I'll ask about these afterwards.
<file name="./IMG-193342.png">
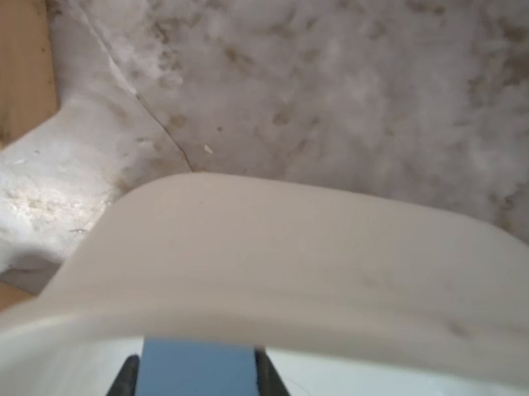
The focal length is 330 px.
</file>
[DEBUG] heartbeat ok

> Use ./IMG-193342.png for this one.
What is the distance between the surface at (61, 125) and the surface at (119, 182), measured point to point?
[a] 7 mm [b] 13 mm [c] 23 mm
[c] 23 mm
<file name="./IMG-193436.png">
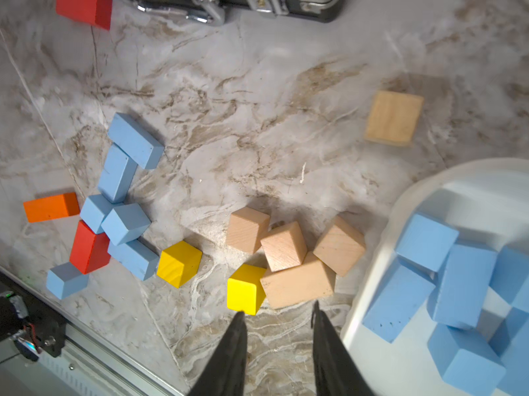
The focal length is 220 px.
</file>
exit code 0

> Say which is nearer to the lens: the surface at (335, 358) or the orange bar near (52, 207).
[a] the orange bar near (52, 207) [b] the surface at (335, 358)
[b] the surface at (335, 358)
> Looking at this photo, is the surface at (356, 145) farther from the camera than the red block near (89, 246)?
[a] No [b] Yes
[a] No
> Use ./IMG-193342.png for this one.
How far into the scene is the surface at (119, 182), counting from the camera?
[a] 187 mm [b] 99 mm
[b] 99 mm
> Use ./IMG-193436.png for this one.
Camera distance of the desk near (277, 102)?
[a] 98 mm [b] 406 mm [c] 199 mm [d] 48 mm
[c] 199 mm
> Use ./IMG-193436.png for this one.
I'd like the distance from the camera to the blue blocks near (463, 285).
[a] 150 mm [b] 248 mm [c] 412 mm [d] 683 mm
[a] 150 mm
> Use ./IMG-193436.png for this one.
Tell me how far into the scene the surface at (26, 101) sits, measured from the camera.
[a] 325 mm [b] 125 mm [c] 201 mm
[a] 325 mm
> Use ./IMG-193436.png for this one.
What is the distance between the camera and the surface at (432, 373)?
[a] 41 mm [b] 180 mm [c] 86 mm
[b] 180 mm
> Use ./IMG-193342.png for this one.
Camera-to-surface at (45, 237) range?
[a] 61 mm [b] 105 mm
[b] 105 mm
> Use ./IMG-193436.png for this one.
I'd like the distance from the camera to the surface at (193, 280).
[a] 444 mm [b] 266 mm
[b] 266 mm
